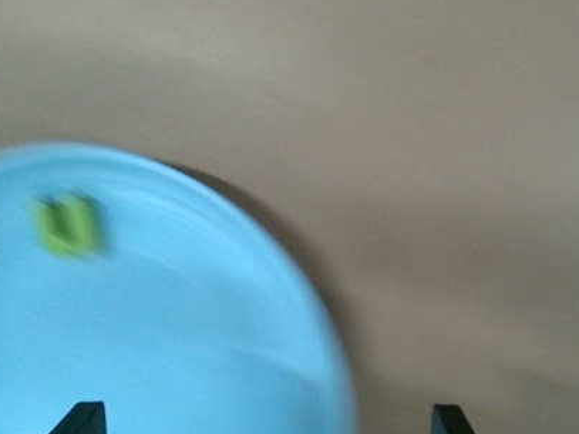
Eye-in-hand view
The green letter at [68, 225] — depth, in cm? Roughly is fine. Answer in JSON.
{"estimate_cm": 22}
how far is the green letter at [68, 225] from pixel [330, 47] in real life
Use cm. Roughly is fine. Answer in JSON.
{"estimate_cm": 12}
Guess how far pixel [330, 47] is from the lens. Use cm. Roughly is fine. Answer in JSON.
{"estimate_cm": 20}
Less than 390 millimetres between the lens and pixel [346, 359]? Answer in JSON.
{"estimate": true}
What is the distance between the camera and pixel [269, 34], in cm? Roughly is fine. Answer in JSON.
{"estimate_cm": 21}
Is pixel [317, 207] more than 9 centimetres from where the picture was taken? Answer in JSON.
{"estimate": true}
